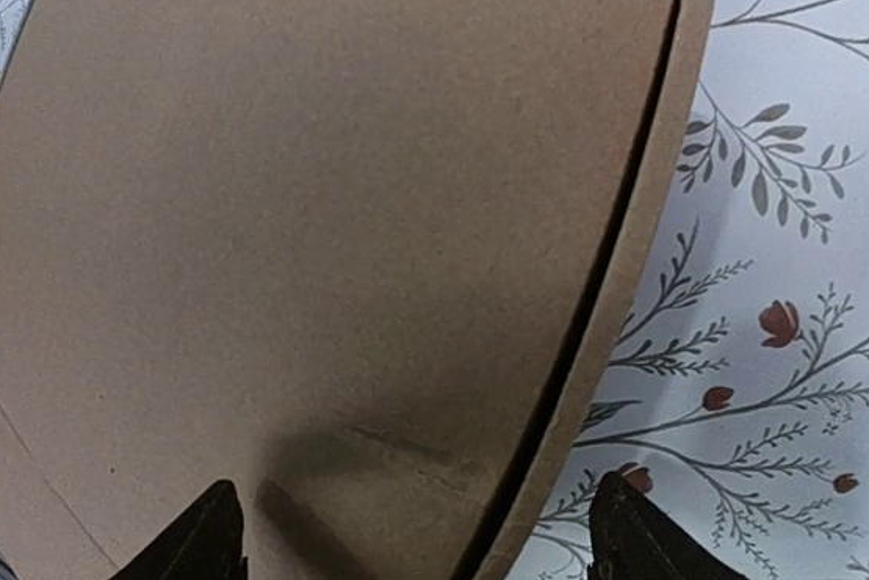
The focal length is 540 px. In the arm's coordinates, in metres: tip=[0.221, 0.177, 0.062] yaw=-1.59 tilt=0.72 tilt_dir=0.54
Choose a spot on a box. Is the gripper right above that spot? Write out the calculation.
Box: pixel (312, 220)
Going straight down, the gripper lands at: (415, 507)
Gap right in the picture ≈ -0.016 m
Gap up in the picture ≈ 0.056 m
Picture right, in the arm's axes = (cos(yaw), sin(yaw)) = (cos(-1.59), sin(-1.59)) = (-0.019, -1.000)
Picture up, in the arm's axes = (-sin(yaw), cos(yaw)) = (1.000, -0.019)
Move = gap right × picture right + gap up × picture up = -0.016 × (-0.019, -1.000) + 0.056 × (1.000, -0.019) = (0.056, 0.015) m
New position = tip + move = (0.221, 0.177) + (0.056, 0.015) = (0.277, 0.192) m
Distance to move = √(0.056² + 0.015²) = 0.058 m
Lined up (within 0.02 m)? 0.058 ≥ 0.02, so no
